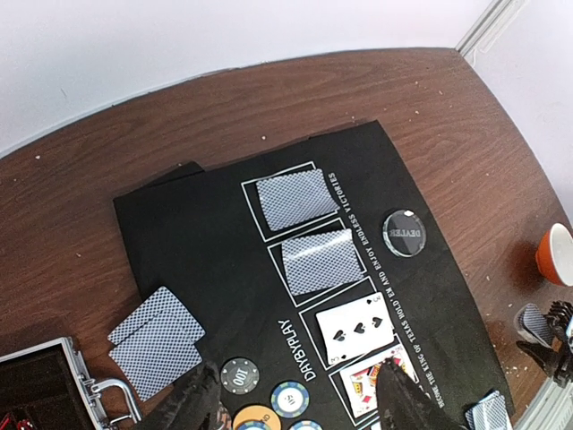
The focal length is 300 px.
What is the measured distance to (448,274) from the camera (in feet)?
1.20

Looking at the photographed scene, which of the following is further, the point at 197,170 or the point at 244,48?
the point at 244,48

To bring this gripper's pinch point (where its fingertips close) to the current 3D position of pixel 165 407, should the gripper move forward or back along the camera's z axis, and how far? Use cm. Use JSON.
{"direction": "back", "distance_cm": 3.1}

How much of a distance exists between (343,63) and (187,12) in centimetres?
27.9

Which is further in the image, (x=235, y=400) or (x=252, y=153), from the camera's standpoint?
(x=252, y=153)

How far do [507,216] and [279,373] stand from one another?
1.499ft

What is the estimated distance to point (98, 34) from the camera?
0.25 m

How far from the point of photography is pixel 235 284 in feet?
0.98

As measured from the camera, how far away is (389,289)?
341 millimetres

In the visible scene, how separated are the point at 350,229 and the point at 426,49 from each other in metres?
0.52

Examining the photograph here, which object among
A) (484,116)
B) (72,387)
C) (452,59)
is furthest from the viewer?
(452,59)

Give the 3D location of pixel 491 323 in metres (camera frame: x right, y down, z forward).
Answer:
(0.290, 0.147, 0.364)

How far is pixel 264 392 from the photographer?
10.65 inches

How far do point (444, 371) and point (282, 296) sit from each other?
0.758 feet

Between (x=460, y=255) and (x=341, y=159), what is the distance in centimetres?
22.0

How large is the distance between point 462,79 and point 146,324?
0.74 m

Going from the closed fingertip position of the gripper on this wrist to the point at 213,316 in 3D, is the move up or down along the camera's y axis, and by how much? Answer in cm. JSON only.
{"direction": "down", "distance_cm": 3.9}

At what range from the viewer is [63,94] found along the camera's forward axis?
28.3cm

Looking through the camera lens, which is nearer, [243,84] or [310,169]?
[310,169]

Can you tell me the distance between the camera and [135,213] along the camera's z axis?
286mm

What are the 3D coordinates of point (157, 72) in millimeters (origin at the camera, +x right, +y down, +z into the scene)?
(-187, -206, 345)

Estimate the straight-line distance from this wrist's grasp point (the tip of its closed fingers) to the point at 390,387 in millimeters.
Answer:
32

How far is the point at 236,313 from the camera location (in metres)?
0.29

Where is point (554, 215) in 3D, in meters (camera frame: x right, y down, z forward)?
(0.578, -0.019, 0.499)

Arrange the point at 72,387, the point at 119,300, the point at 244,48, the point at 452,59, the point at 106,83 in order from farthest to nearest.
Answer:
the point at 452,59 > the point at 244,48 > the point at 106,83 > the point at 119,300 > the point at 72,387

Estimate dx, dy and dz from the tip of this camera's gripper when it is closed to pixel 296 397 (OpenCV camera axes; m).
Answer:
(0.001, 0.125, 0.182)

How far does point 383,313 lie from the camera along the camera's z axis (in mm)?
326
